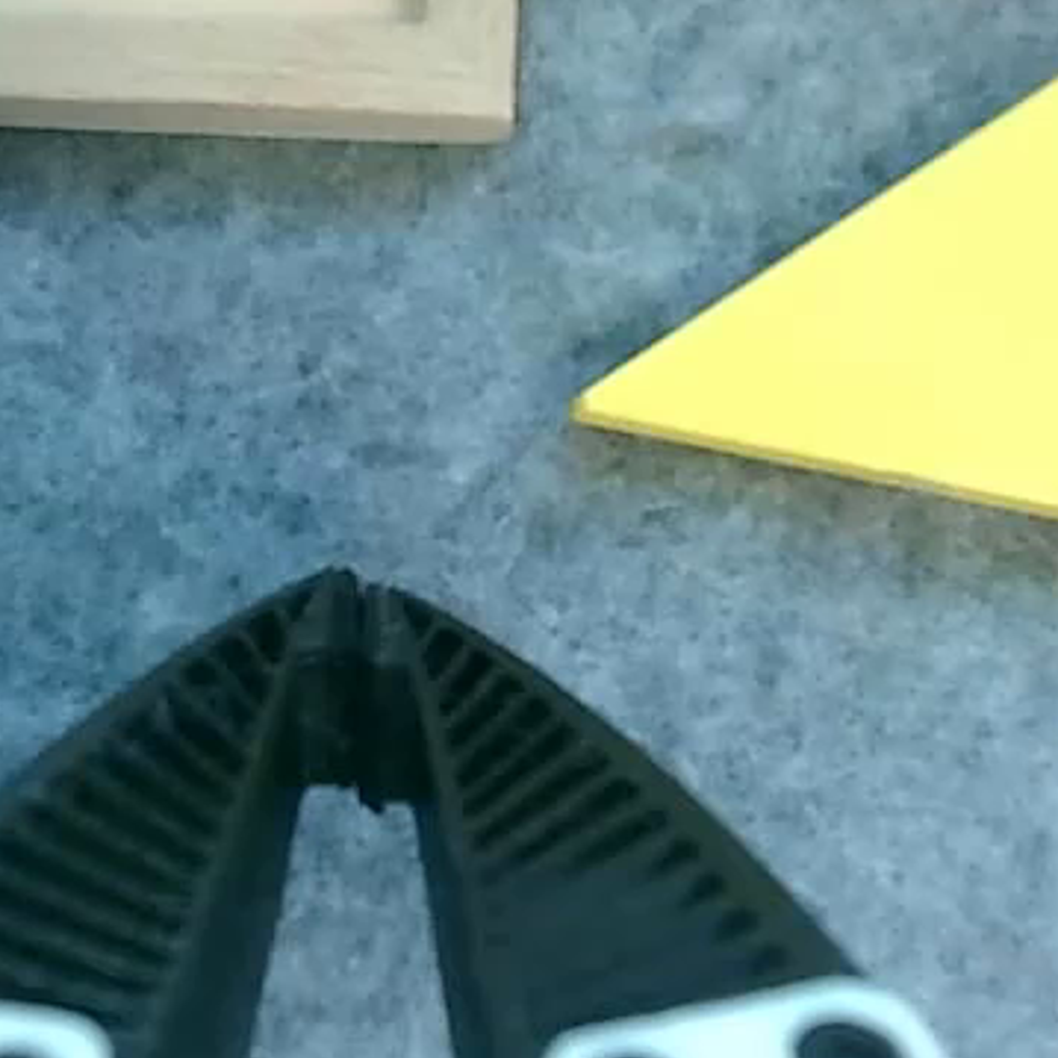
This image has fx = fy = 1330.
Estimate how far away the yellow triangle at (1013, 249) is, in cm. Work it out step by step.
Real size ~ 4.5 cm
Edges: (963, 499), (1047, 83)
Size in the image = sqrt((1047 - 963)**2 + (499 - 83)**2) = 424 px
Depth = focal length * real size / size in the image = 1330 * 4.5 / 424 = 14.1 cm
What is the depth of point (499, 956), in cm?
8.2
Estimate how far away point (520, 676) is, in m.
0.109
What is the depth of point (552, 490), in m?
0.141
